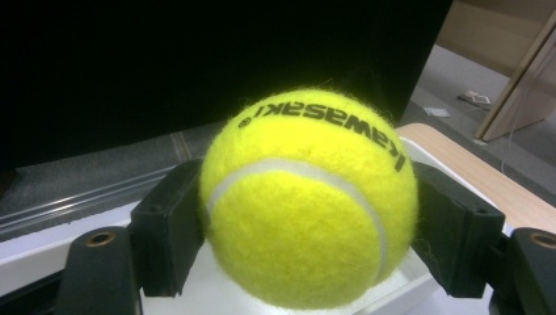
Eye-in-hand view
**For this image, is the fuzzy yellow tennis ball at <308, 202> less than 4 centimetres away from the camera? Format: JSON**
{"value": false}

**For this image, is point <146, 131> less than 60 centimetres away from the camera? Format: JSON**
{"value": false}

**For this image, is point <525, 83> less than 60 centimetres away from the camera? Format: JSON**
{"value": false}

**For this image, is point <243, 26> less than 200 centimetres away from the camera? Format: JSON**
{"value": true}

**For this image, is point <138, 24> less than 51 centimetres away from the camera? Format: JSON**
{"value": false}

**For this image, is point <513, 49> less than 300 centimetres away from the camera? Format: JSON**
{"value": true}

